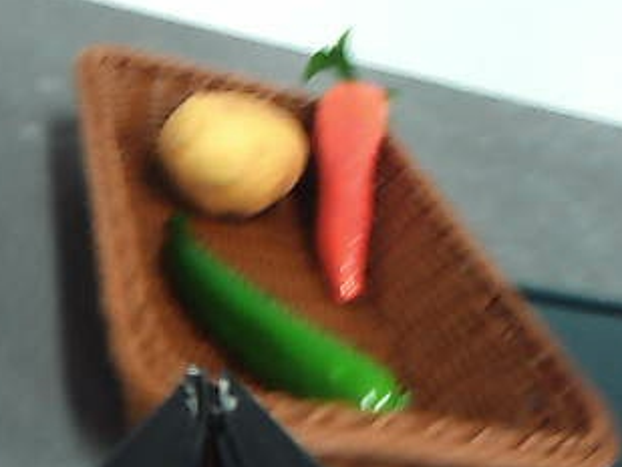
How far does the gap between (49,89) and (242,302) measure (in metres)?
0.27

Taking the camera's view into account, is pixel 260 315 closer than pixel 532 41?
Yes

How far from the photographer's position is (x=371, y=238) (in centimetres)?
49.6

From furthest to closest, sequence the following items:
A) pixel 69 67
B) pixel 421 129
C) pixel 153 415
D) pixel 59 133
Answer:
pixel 421 129, pixel 69 67, pixel 59 133, pixel 153 415

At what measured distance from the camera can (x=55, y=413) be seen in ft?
1.10

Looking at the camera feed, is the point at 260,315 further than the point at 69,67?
No

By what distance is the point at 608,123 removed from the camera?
101.4 centimetres

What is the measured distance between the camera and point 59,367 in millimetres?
356

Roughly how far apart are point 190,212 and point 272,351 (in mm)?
135

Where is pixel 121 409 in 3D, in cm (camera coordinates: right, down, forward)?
(-7.3, 6.9, 35.1)

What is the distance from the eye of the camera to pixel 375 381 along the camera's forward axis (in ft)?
1.17

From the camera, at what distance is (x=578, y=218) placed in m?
0.73

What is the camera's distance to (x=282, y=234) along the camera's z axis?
1.627 ft

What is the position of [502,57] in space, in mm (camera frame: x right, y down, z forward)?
(185, -172, 918)

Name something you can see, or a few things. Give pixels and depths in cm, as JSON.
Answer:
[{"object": "yellow-orange fruit", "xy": [236, 149], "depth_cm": 45.2}, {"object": "red-orange carrot", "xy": [349, 182], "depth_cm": 49.0}, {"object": "brown wicker basket", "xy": [498, 375], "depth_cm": 39.8}, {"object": "dark-green pepper", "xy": [276, 333], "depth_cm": 36.9}]

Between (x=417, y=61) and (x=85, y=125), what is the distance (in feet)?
1.76

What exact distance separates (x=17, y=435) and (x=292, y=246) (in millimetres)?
207

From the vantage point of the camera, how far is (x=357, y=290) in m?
0.46
